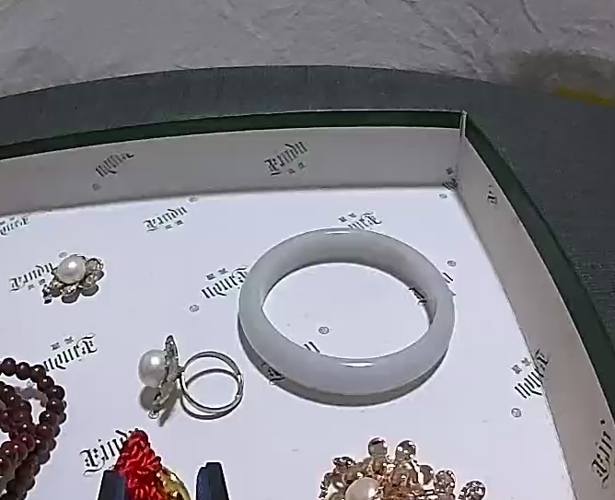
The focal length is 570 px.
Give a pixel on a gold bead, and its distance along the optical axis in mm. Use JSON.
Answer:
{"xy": [177, 496], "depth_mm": 123}

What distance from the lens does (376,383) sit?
157 millimetres

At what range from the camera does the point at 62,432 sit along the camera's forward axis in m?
0.145

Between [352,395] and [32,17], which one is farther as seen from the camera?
[32,17]

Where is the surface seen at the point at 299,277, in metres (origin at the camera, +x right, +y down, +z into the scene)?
(-0.003, 0.010, 0.198)

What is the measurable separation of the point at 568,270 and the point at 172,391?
0.406 ft

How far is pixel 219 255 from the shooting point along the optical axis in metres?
0.207

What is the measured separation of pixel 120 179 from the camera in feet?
0.760

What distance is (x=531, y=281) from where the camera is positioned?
0.177 metres

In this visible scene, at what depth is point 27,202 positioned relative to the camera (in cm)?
23.1

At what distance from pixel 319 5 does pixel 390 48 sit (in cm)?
6.0

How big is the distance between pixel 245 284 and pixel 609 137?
293mm

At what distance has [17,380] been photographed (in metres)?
0.158

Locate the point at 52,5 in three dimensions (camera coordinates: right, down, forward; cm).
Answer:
(-19.4, -21.3, 40.6)

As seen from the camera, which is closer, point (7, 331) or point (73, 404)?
point (73, 404)

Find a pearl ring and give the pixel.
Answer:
(188, 375)

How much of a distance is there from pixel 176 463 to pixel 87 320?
0.067 meters

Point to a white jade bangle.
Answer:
(344,313)

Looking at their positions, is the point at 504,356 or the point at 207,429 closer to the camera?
the point at 207,429

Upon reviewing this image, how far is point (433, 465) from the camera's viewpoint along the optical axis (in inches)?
5.58
